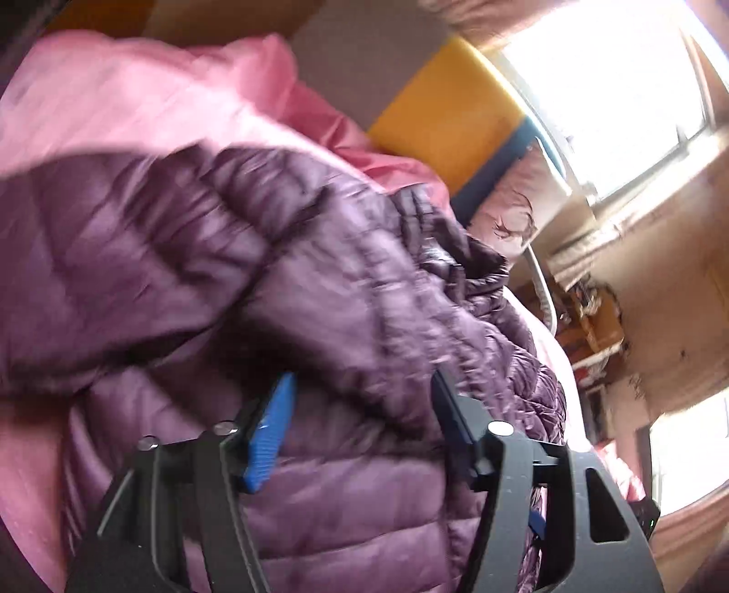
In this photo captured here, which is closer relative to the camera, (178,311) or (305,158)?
(178,311)

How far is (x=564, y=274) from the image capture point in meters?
1.360

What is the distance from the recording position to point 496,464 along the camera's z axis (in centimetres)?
6.5

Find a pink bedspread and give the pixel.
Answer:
(114,101)

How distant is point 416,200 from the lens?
277 millimetres

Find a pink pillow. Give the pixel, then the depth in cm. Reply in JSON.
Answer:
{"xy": [515, 215], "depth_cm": 83.9}

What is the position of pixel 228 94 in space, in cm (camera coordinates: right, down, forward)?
(-17.6, -27.3, 25.6)

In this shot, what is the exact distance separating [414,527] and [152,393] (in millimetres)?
154

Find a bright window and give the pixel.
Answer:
(615, 87)

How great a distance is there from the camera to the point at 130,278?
93 millimetres

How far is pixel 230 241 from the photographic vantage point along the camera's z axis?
13.4 cm

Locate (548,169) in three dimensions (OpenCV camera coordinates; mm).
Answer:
(634, -468, 731)

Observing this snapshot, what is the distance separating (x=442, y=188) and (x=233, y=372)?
33.21 inches

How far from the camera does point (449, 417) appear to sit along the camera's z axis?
93 millimetres

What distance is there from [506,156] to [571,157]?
0.674m

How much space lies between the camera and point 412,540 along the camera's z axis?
117mm

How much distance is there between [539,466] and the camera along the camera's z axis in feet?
0.207

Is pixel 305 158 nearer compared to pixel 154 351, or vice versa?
pixel 154 351

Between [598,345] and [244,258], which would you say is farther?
[598,345]
